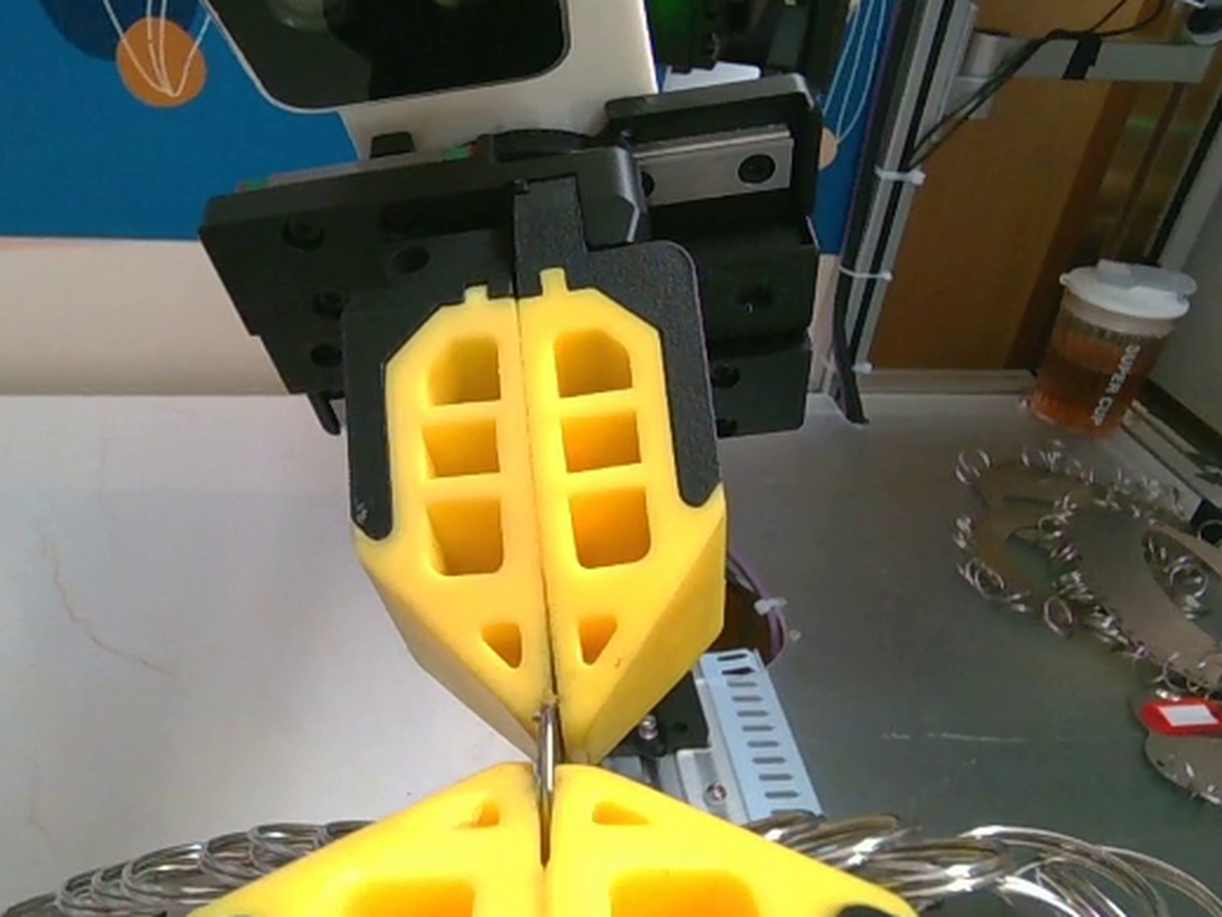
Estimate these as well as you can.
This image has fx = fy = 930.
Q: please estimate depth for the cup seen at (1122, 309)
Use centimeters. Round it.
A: Along the camera's viewing axis, the cup seen at (1122, 309) is 74 centimeters out.
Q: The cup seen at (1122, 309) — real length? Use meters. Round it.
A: Taking its longest dimension, the cup seen at (1122, 309) measures about 0.15 meters.
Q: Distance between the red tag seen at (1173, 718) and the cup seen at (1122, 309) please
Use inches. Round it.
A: The red tag seen at (1173, 718) and the cup seen at (1122, 309) sit about 14 inches from each other.
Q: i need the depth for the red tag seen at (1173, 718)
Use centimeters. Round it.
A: The z-distance from the camera to the red tag seen at (1173, 718) is 53 centimeters.
